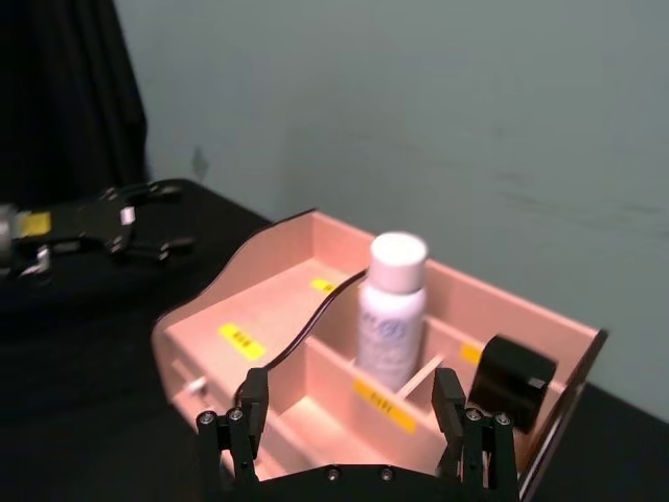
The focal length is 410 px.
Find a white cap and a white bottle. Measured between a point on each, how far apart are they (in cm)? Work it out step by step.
White cap: at (395, 271), depth: about 24.3 cm
White bottle: at (393, 297), depth: about 25.1 cm
Offset across the image: about 1.6 cm
Depth offset = 25.1 - 24.3 = 0.8 cm
Total distance = sqrt(offset across the image^2 + depth offset^2) = sqrt(1.6^2 + 0.8^2) = 1.8 cm
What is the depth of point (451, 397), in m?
0.146
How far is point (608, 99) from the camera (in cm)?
33.0
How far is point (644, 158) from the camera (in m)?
0.327
